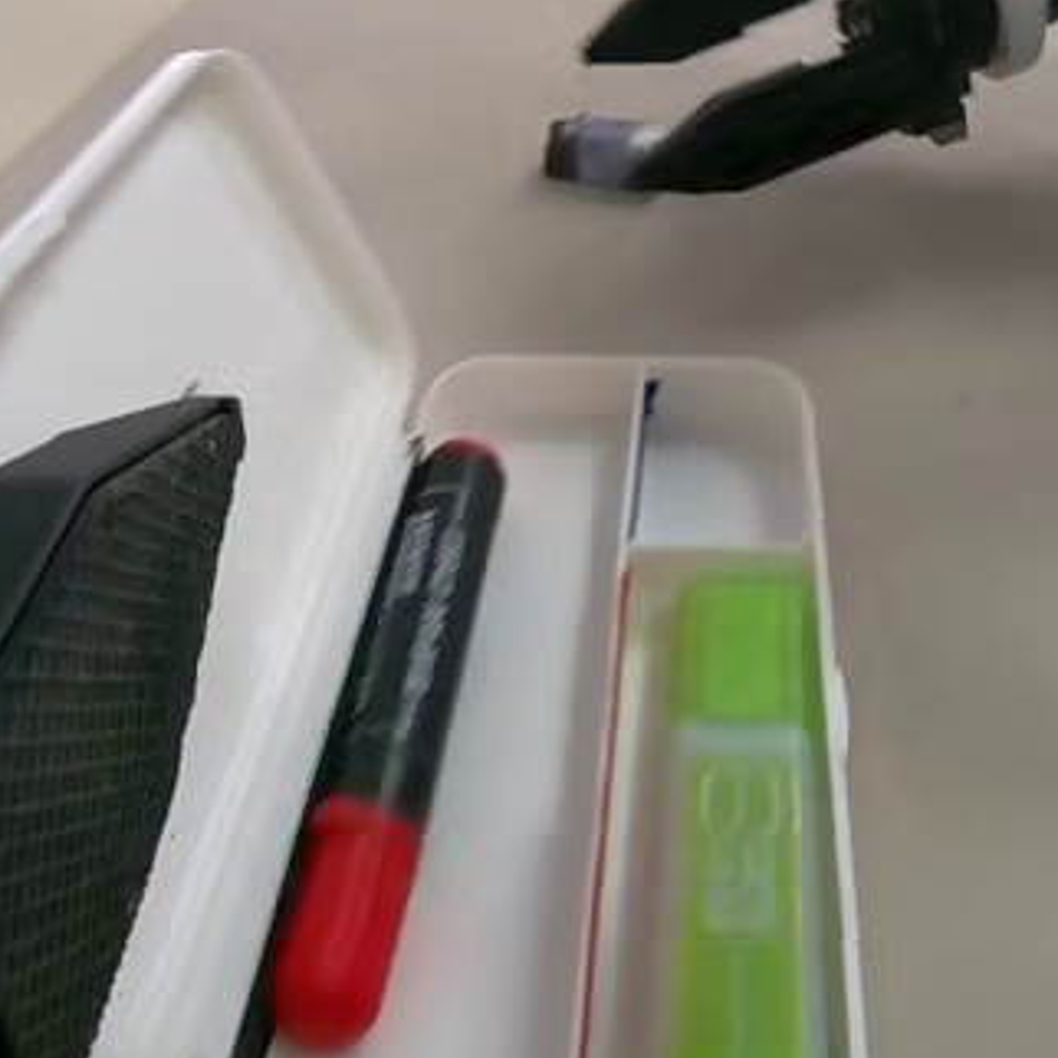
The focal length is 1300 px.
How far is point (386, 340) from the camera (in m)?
0.291
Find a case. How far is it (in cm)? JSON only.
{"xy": [185, 261], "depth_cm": 23.3}
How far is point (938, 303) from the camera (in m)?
0.339
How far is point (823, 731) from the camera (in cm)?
22.5
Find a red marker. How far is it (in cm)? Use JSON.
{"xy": [389, 731], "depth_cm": 22.4}
